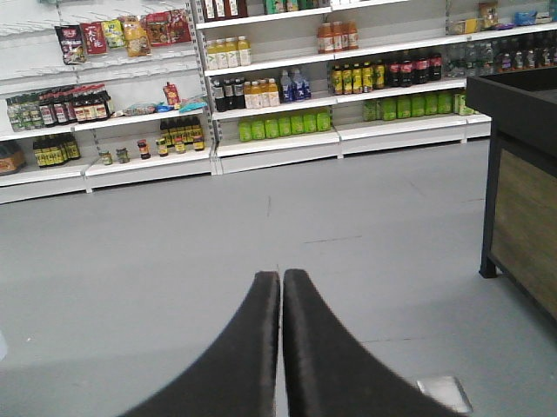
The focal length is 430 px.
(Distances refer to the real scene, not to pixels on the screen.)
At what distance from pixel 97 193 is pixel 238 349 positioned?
130.56 inches

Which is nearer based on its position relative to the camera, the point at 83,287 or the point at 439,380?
the point at 439,380

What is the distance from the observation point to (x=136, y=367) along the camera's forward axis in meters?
1.459

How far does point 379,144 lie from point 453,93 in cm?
69.2

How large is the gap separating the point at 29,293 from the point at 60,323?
14.58 inches

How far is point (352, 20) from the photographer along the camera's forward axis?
10.228ft

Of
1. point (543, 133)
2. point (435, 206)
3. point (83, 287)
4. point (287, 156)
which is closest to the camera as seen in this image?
point (543, 133)

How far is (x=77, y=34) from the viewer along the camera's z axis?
3038 mm

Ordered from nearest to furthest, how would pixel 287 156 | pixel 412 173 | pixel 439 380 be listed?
pixel 439 380, pixel 412 173, pixel 287 156

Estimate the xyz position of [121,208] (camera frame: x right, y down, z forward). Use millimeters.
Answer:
(-1005, 83, 2808)

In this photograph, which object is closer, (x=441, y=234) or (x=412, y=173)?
(x=441, y=234)

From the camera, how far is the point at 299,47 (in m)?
3.154

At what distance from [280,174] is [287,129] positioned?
43.4 centimetres

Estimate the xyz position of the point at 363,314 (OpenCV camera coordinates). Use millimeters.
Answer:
(315, 434, 1560)

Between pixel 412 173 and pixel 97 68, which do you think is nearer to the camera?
pixel 412 173

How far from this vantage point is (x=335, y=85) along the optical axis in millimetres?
3125

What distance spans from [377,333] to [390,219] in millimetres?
846

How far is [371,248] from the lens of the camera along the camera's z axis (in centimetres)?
197.3

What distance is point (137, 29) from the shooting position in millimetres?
3052

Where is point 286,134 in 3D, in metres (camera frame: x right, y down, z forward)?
(0.080, -0.465, 3.256)

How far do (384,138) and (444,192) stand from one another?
0.812 meters

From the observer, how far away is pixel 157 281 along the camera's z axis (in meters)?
1.943

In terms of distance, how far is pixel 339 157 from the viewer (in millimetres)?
3133
